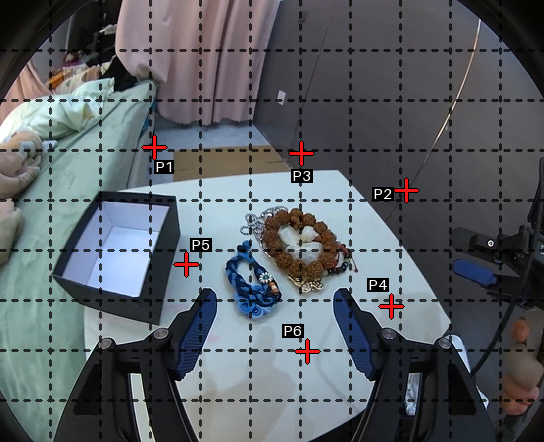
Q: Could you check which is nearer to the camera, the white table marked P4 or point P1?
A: It's the white table marked P4.
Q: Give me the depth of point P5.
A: It's 0.211 m away.
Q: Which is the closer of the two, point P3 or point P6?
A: Should be point P6.
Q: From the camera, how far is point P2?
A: It's 0.579 m away.
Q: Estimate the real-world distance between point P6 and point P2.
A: Roughly 0.631 m in a straight line.
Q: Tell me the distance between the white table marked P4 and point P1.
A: About 1.500 m, straight-line.
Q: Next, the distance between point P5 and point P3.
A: Approximately 1.029 m.
